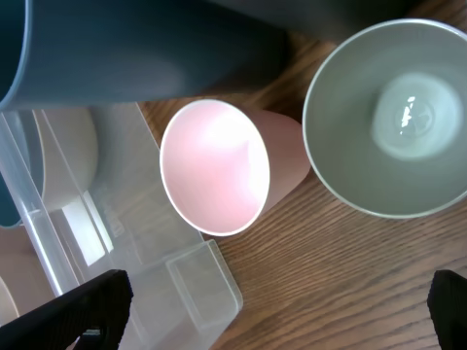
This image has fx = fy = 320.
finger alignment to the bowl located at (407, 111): Right: 8 cm / up: 3 cm
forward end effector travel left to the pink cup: 14 cm
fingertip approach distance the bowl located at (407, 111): 12 cm
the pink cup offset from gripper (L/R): Left: 3 cm
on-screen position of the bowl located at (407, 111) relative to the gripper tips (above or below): Above
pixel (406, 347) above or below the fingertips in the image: Below
